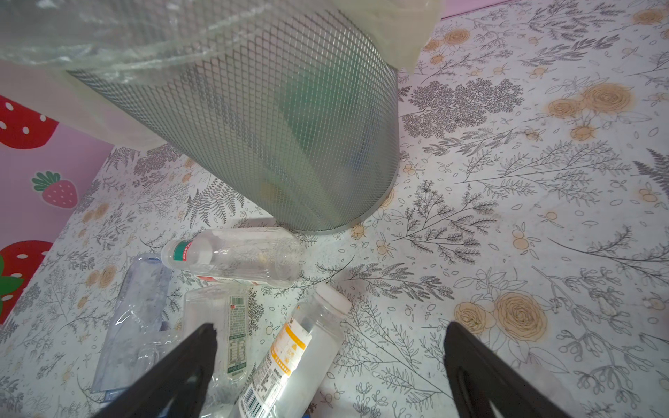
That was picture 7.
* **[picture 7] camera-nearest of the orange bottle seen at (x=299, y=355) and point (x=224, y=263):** orange bottle seen at (x=299, y=355)
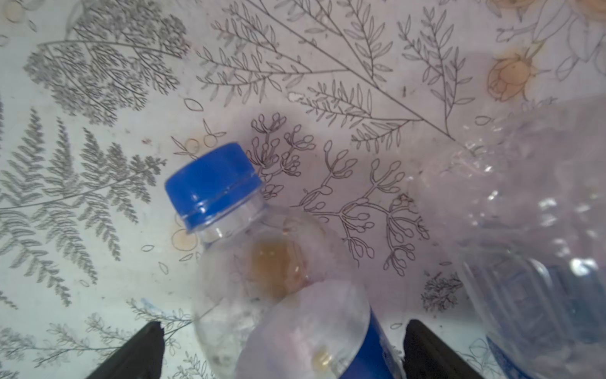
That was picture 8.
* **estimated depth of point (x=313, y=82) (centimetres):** 12.0
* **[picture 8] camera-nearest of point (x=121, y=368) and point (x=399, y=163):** point (x=121, y=368)
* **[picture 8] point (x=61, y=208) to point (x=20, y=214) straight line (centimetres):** 2.2
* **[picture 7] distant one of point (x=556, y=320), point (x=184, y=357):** point (x=556, y=320)
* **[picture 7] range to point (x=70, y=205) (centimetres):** 60.4
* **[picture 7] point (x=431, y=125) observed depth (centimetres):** 34.1
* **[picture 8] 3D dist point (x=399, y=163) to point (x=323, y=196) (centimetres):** 3.9
